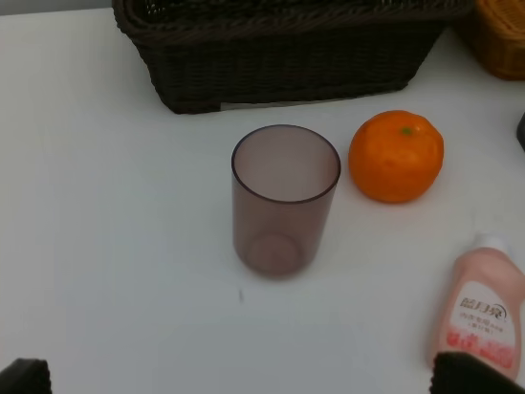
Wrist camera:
Query: A curtain is raised over the photo from its bottom edge. Which of the mauve cup or the pink bottle seen at (479, 324) gets covered first?
Result: The pink bottle.
Query: Looking at the front of a transparency of this image, is the pink bottle seen at (479, 324) on the right or left of the mauve cup?
Result: Right.
Query: If you rotated the image a full 360 degrees, which side of the mauve cup would the white cap seen at (485, 239) be on, left or right?
Result: Right.
